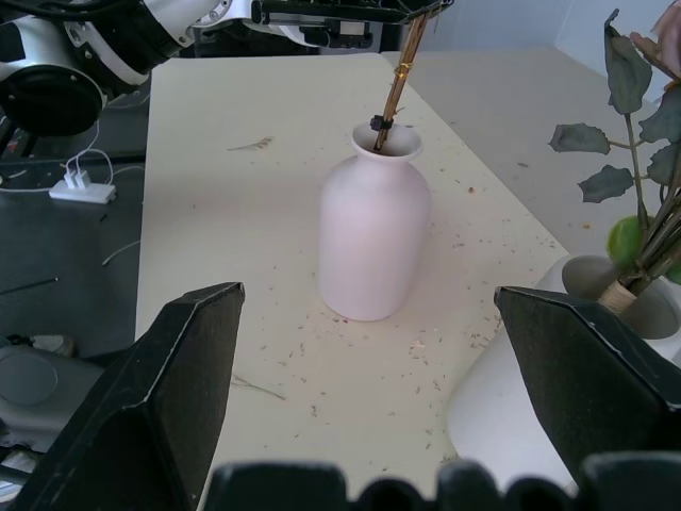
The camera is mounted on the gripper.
> What depth does the camera see the rounded vase at pixel (374, 234) at? Use a full sentence.
The camera depth at the rounded vase at pixel (374, 234) is 10.7 in.
> Pixel (381, 220) closer than pixel (447, 146)? Reply YES or NO.
YES.
> Depth order question: does pixel (455, 457) come after pixel (171, 353) going away from the camera? Reply YES or NO.
YES.
> how far apart pixel (455, 457) and the rounded vase at pixel (374, 234)
Use a full sentence.
The distance from pixel (455, 457) to the rounded vase at pixel (374, 234) is 5.9 in.
> which one is more distant pixel (515, 269) or pixel (361, 411)
Tell me briefly.
For pixel (515, 269) versus pixel (361, 411), the deeper object is pixel (515, 269).
